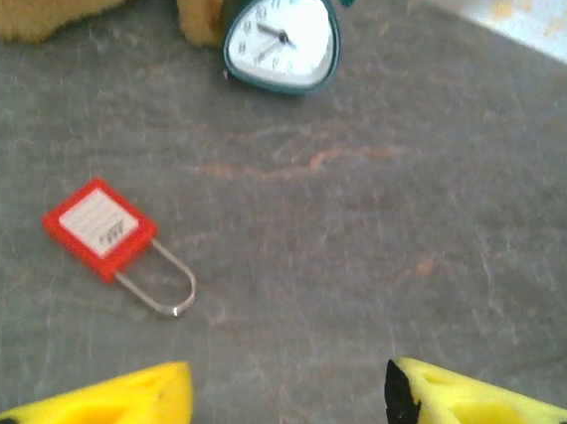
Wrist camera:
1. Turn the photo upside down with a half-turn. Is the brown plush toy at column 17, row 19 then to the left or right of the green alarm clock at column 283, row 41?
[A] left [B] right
[B] right
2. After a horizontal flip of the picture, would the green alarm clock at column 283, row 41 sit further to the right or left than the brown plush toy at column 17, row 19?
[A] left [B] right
[A] left
